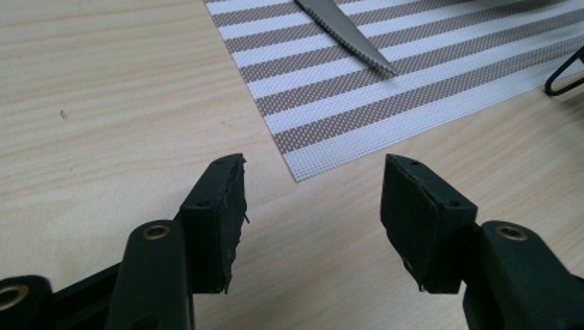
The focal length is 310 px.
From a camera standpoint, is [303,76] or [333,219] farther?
[303,76]

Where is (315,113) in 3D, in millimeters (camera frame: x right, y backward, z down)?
(12, -153, -26)

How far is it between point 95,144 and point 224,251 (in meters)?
0.091

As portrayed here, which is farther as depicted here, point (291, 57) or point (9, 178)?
point (291, 57)

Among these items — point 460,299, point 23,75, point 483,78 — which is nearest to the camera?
point 460,299

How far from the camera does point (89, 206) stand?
11.7cm

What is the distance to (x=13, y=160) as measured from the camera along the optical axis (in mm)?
121

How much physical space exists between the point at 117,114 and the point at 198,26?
7.1 centimetres

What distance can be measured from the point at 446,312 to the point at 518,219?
0.062 m

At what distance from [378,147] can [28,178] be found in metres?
0.150

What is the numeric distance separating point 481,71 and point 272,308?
18.2cm

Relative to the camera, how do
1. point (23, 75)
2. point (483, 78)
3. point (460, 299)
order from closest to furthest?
point (460, 299), point (23, 75), point (483, 78)

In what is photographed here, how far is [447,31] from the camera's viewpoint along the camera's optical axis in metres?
0.202

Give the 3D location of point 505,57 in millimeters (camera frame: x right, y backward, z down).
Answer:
(139, -198, -70)

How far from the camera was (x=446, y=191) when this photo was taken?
0.076 meters

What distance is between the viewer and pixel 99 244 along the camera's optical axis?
4.36 inches

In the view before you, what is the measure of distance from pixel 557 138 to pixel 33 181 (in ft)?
0.833

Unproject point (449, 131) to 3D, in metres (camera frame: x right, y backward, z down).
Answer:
(0.082, -0.160, -0.017)

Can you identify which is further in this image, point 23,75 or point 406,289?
point 23,75

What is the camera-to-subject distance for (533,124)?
0.171 meters

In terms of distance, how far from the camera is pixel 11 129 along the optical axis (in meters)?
0.127

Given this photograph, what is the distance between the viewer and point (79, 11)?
0.164 m

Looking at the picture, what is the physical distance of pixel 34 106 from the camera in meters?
0.133
